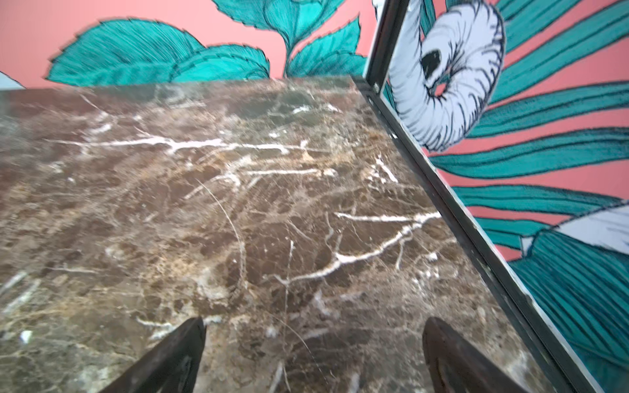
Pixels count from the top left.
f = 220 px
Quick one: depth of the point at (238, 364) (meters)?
0.152
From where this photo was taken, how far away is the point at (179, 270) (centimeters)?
18.4
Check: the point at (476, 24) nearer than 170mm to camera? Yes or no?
No
